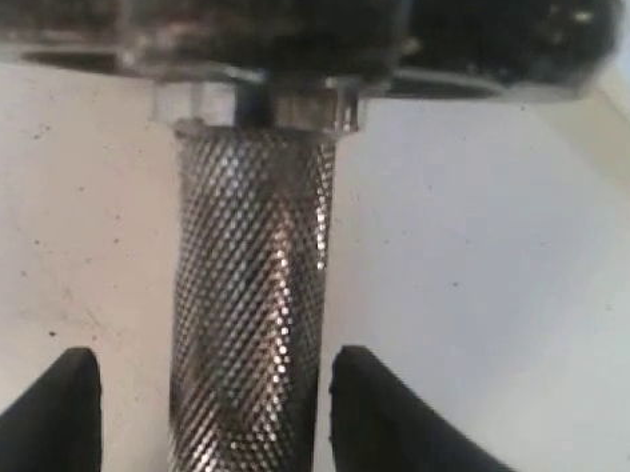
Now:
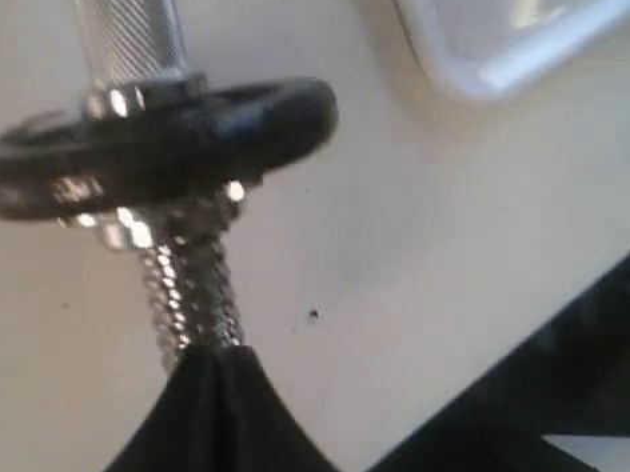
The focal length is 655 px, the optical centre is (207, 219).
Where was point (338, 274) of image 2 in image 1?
out of view
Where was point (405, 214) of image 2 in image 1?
out of view
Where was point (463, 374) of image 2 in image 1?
out of view
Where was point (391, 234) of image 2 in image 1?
out of view
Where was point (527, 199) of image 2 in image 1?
out of view
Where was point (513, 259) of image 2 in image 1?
out of view
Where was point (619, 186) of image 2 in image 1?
out of view
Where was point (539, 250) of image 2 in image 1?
out of view
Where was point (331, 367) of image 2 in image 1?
out of view
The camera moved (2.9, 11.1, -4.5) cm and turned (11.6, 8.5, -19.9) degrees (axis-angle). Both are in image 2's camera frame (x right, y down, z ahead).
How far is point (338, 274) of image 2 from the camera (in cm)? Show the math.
In image 1: out of view, so can't triangulate
Depth by eye ≈ 25.1 cm
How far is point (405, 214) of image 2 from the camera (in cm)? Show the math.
In image 1: out of view, so can't triangulate
Depth by eye ≈ 26.2 cm
